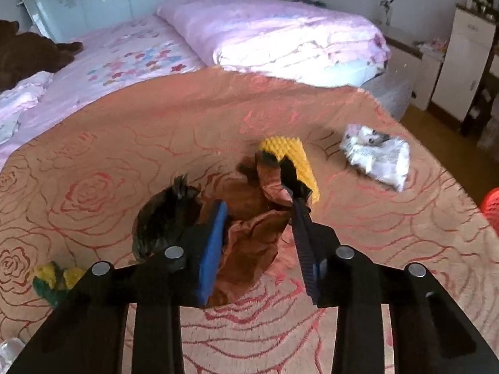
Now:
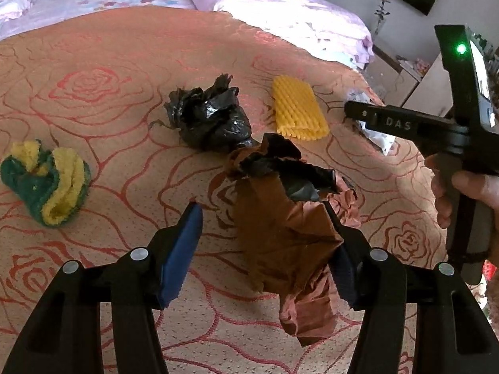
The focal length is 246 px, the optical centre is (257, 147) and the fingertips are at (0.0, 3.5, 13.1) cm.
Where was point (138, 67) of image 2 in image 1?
[129, 165]
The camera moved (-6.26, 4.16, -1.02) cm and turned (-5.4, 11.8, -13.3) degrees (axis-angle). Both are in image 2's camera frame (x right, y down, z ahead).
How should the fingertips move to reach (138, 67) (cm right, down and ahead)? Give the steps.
Same point in image 1: (129, 165)
Lens distortion: significant, but it mostly cancels in the depth
Corrected for the turn = (129, 165) rotated by (5.4, -11.8, 13.3) degrees = (58, 102)
Shift in x = 58 − 138 = -80 px
Pixels from centre = 58 − 257 = -199 px
Depth = (focal length × move right − pixels from centre × move ahead) / shift = (246 × (-6.26) − (-199) × (-1.02)) / (-80) = (-1539.96 − 202.98) / (-80) = -1742.94 / (-80) = 21.8 cm
Right of the camera ≈ -12.0 cm
Down from the camera ≈ -8.1 cm
Offset = (right, down, depth) − fingertips = (-12.0, -8.1, 21.8) − (0.0, 3.5, 13.1) = (-12.0, -11.6, 8.7) cm
Between the fingers? no
